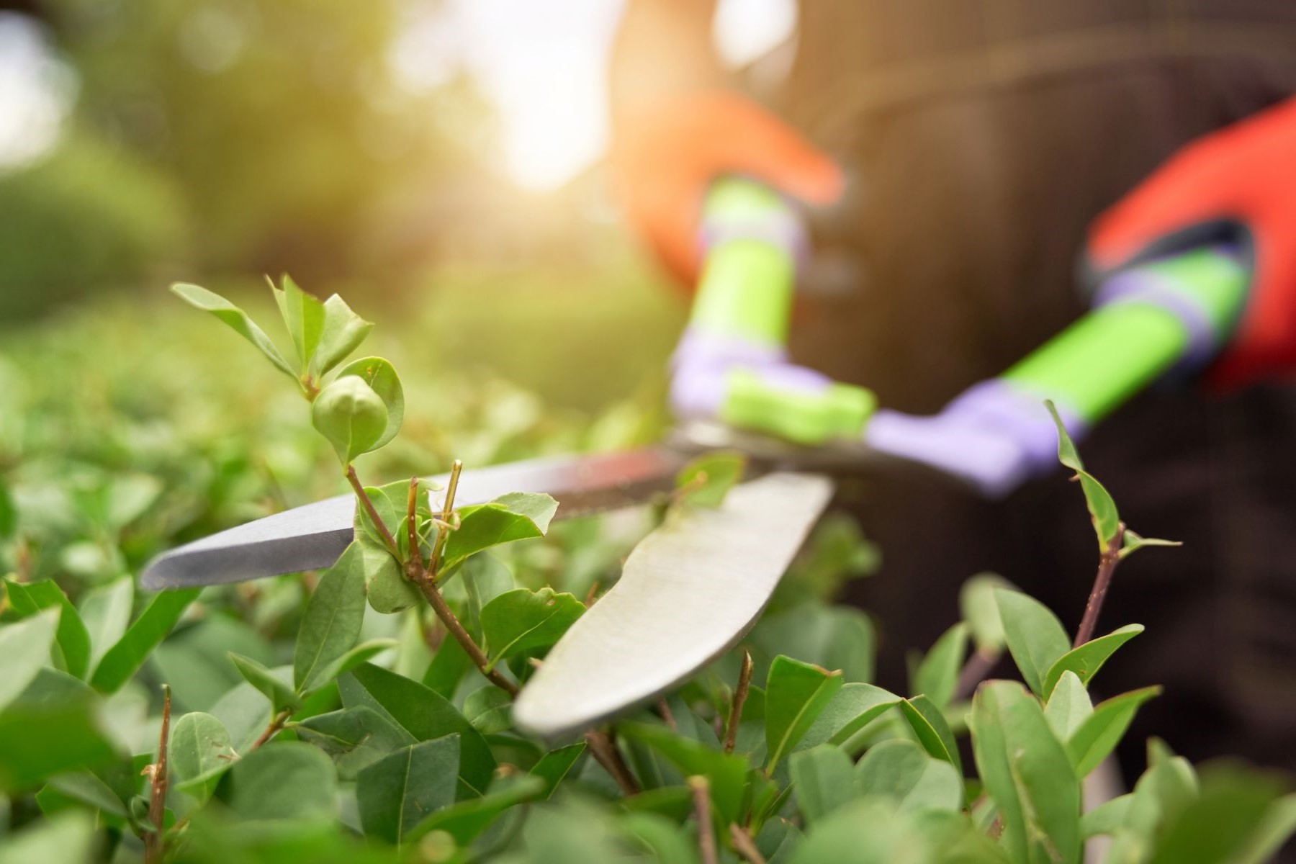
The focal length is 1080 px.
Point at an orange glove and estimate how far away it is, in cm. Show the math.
Pixel: (700, 155)
Opposite edges: (615, 179), (824, 155)
Size in the image = sqrt((824 - 615)**2 + (179 - 155)**2) = 210 px
Real size ~ 12.2 cm
Distance from the camera = focal length * real size / size in the image = 1080 * 12.2 / 210 = 62.7 cm
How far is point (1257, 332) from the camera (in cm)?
49.3
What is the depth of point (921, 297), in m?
0.692
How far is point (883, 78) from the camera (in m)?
0.648
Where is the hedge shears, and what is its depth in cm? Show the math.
Pixel: (779, 442)
Opposite edges: (142, 582), (1245, 286)
Size in the image = sqrt((1245 - 142)**2 + (582 - 286)**2) = 1142 px
Real size ~ 44.3 cm
Distance from the camera = focal length * real size / size in the image = 1080 * 44.3 / 1142 = 41.9 cm
